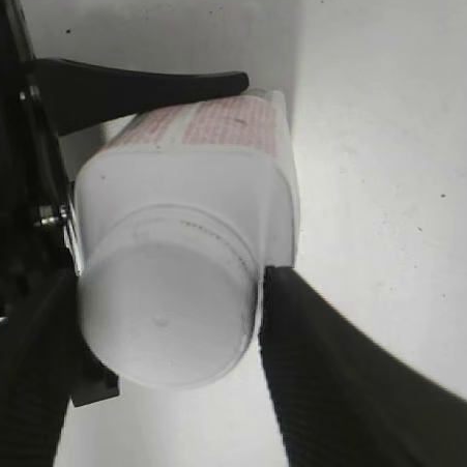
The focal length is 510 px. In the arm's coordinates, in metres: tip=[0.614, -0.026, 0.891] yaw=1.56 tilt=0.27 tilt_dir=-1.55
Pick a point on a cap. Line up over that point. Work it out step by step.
Cap: pixel (165, 322)
Spot straight below the gripper: (171, 306)
Gap right in the image ≈ 0.003 m
Gap up in the image ≈ 0.008 m (measured in the arm's xy plane; from this camera angle, the point appears below the landing spot)
Image right, in the arm's axes = (cos(yaw), sin(yaw)) = (cos(1.56), sin(1.56)) = (0.011, 1.000)
Image up, in the arm's axes = (-sin(yaw), cos(yaw)) = (-1.000, 0.011)
Move = gap right × image right + gap up × image up = 0.003 × (0.011, 1.000) + 0.008 × (-1.000, 0.011) = (-0.008, 0.003) m
Goal = tip + move = (0.614, -0.026) + (-0.008, 0.003) = (0.606, -0.023) m
Distance to move = √((-0.008)² + 0.003²) = 0.009 m
Lined up before the move (within 0.02 m)? 0.009 < 0.02, so yes
